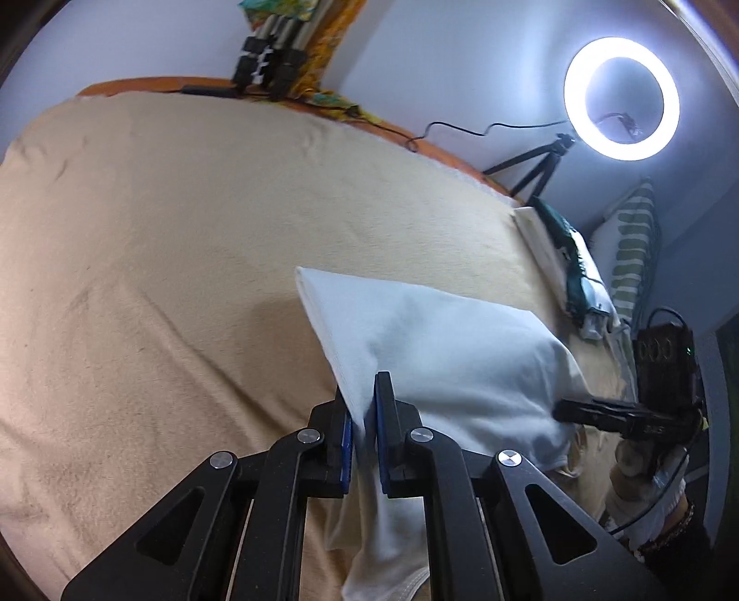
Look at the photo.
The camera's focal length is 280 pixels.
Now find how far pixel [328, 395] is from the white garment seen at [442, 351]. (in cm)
approx. 7.1 cm

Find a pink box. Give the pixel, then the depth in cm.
pink box not found

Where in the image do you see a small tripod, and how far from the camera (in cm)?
[549, 167], 39.7 cm

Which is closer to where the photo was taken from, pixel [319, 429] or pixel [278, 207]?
pixel [319, 429]

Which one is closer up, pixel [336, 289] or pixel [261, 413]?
pixel [261, 413]

